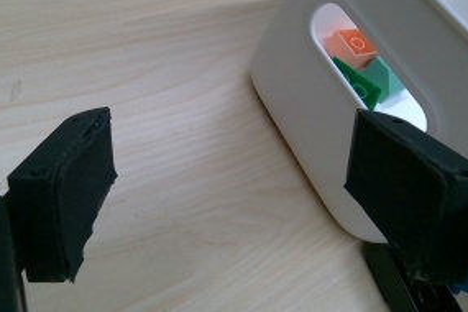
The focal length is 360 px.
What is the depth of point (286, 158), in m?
0.26
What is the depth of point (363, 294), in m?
0.22
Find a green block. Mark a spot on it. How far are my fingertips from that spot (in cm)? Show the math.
Where the fingertips would meet: pixel (232, 138), depth ≈ 11.4 cm
Green block: pixel (376, 71), depth ≈ 29.8 cm
Ahead = object depth - fingertip depth = 29.8 - 11.4 = 18.4 cm
Right of the fingertips ≈ 13.7 cm
Down from the fingertips ≈ -4.4 cm
Total distance = √(ahead² + right² + down²) = √(18.4² + 13.7² + (-4.4)²) = 23.4 cm
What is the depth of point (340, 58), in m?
0.31
